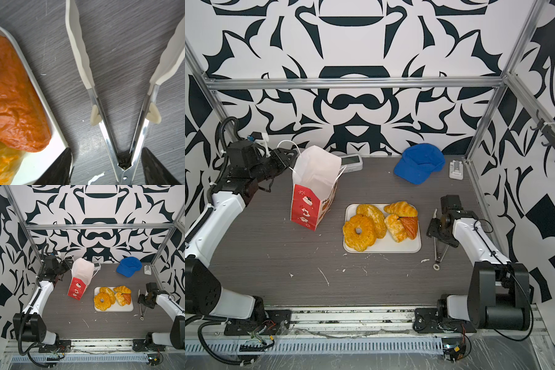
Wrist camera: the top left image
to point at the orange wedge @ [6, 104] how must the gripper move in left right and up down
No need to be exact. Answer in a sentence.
To line the gripper up with the orange wedge @ [6, 104], it should move 102 mm to the left and 31 mm up.
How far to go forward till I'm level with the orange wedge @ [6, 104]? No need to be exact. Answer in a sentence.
Along the tool axis, the orange wedge @ [6, 104] sits beyond the tool tip by 29 mm.
